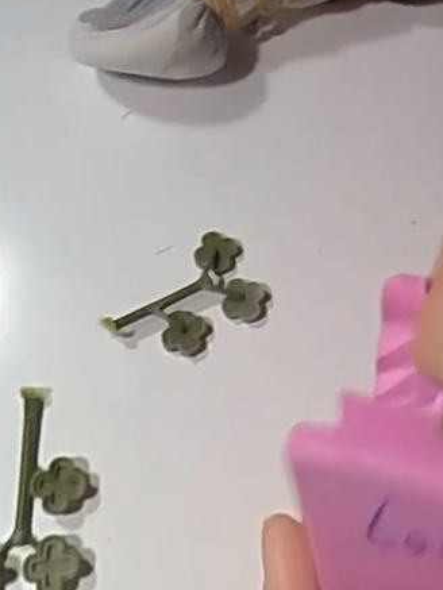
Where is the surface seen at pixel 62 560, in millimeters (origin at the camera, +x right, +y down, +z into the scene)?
(-41, 68, 233)

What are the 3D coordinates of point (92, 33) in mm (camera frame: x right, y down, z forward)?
(-45, -90, 264)

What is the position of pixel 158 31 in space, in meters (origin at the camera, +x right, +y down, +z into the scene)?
(-0.022, -0.088, 0.255)

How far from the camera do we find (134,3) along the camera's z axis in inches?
10.42

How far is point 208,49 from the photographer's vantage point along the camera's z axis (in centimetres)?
26.2

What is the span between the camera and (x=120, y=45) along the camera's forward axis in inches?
10.16

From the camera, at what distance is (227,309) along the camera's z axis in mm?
253

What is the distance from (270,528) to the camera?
0.578 ft

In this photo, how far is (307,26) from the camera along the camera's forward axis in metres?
0.29

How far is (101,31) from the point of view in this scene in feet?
0.86

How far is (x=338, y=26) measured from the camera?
0.29 meters

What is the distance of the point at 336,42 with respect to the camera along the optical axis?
289mm
